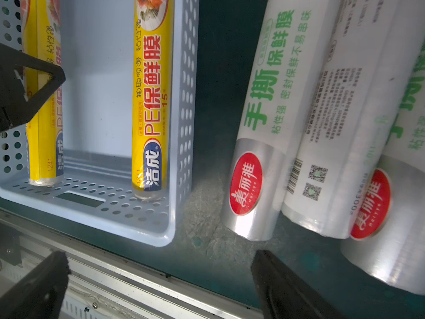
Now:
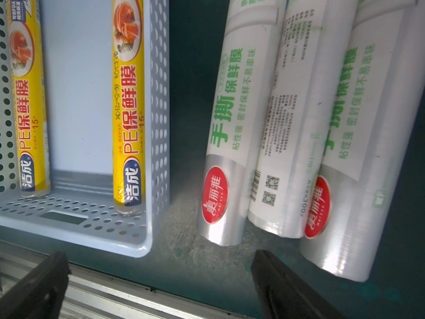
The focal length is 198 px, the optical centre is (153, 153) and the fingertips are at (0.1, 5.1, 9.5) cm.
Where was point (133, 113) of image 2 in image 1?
[156, 90]
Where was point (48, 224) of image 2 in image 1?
[65, 205]
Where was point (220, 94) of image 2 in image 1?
[260, 67]
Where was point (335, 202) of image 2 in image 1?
[396, 201]
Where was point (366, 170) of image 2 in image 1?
out of view
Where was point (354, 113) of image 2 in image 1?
out of view
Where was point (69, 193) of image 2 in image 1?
[85, 174]
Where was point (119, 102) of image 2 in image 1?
[141, 78]
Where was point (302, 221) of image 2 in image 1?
[350, 220]
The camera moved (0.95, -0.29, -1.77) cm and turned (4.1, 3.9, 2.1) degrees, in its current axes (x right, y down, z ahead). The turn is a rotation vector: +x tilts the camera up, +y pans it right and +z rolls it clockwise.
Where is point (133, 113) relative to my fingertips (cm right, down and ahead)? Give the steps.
In image 1: (156, 90)
Lens distortion: small
With the camera's turn undone = (156, 90) rotated by (-4.1, -3.9, -2.1) degrees = (141, 105)
Shift in x = 141 - 133 = 8 px, too small to triangulate
Depth by eye ~ 21.8 cm
Right of the camera ~ -2.3 cm
Down from the camera ~ -4.1 cm
Offset = (right, down, depth) - fingertips = (-2.3, -4.1, 21.8) - (0.1, 5.1, 9.5) = (-2.4, -9.2, 12.3) cm
Would closing now pinch that exact spot? no
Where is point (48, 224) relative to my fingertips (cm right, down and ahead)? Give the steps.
In image 1: (65, 205)
Lens distortion: small
With the camera's turn undone = (65, 205) rotated by (-4.1, -3.9, -2.1) degrees = (48, 226)
Shift in y = 226 - 224 = 2 px, too small to triangulate
Depth by eye ~ 22.0 cm
Right of the camera ~ -11.8 cm
Down from the camera ~ 7.4 cm
Offset = (right, down, depth) - fingertips = (-11.8, 7.4, 22.0) - (0.1, 5.1, 9.5) = (-11.9, 2.3, 12.5) cm
Would closing now pinch that exact spot? no
